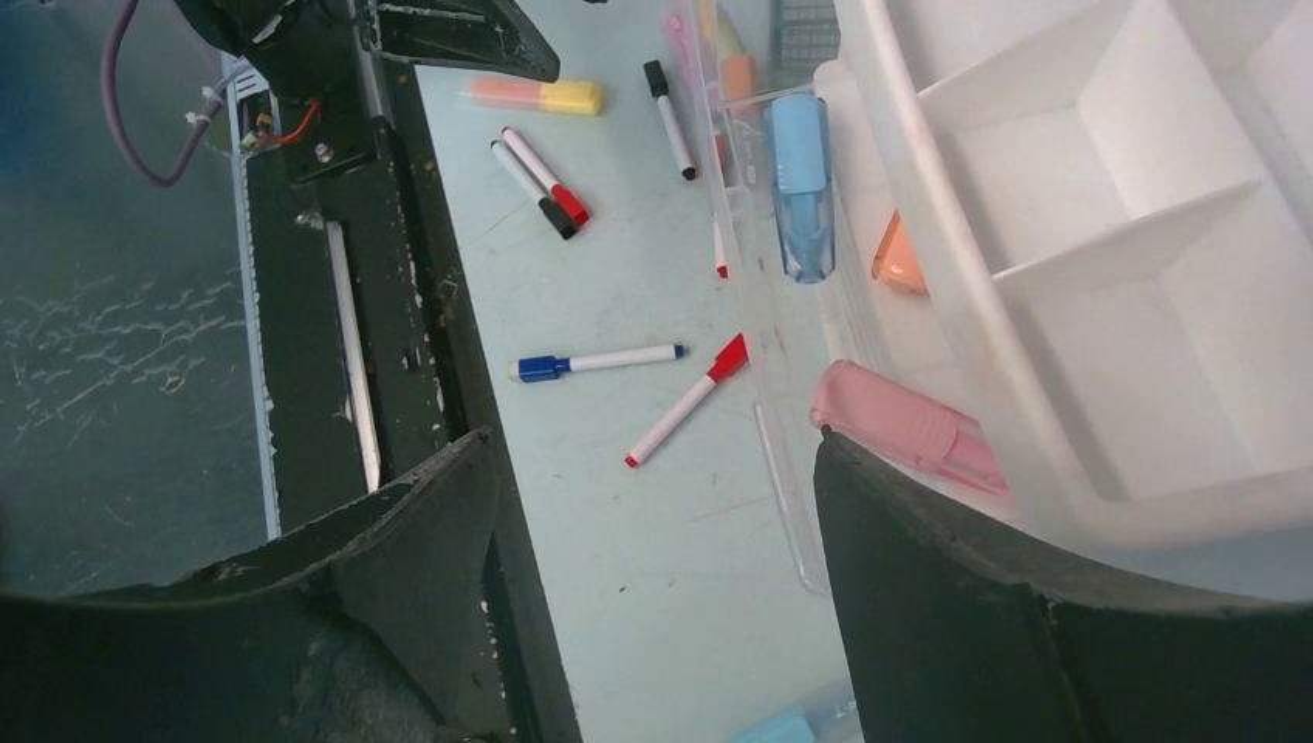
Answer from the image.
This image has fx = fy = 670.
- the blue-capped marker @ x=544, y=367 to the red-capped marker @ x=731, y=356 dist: 12 centimetres.
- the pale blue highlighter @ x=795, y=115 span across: 2 centimetres.
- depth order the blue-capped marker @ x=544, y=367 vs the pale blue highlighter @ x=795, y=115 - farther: The blue-capped marker.
